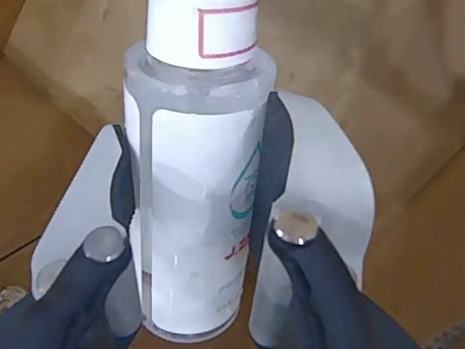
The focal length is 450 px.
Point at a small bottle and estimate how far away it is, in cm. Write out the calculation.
Pixel: (199, 80)
Edges: (124, 93), (266, 97)
Span in pixels = √((266 - 124)² + (97 - 93)²) = 142 px
Physical span ≈ 3.3 cm
Distance = focal length × physical span / span in pixels = 450 × 3.3 / 142 = 10.5 cm
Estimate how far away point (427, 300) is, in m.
0.174
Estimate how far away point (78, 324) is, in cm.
7.3
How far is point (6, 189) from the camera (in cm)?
24.4
